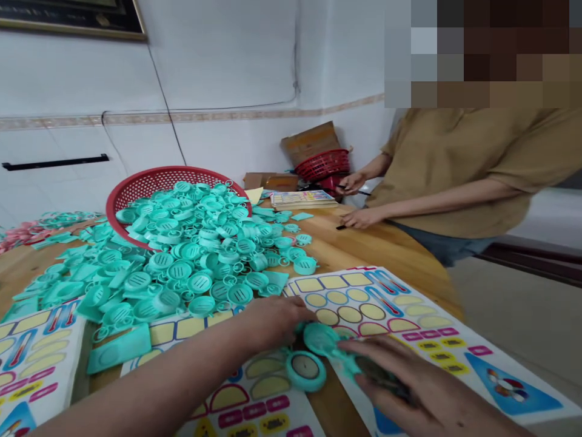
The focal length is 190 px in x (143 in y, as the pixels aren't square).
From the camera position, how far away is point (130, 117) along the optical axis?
3.452 feet

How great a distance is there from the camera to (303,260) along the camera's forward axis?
0.46m

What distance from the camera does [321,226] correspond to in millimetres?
710

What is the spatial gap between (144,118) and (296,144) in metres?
1.16

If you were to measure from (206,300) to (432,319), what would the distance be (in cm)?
36.8

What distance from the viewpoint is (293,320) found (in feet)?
0.79

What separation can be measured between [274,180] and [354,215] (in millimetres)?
1063

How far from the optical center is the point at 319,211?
869 millimetres

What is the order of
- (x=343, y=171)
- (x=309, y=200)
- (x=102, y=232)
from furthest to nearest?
(x=343, y=171)
(x=309, y=200)
(x=102, y=232)

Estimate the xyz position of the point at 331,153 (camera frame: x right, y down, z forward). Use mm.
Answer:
(332, -758, 1854)

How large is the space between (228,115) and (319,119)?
1040mm

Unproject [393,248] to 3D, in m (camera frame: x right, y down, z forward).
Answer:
(0.258, 0.105, 0.579)

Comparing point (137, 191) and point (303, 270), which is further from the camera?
point (137, 191)

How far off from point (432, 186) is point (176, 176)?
0.74 m

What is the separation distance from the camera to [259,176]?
1.58 m

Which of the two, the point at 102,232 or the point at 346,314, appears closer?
the point at 346,314

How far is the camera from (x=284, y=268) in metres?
0.45

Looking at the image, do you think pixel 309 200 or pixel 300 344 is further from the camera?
pixel 309 200

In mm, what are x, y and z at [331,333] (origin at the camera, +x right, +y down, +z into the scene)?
(56, 220, 288)

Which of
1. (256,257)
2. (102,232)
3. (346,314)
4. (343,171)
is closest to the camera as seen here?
(346,314)

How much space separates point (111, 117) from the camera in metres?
0.99

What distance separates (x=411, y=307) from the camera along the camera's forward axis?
37.2 cm

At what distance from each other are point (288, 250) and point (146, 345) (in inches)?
14.24
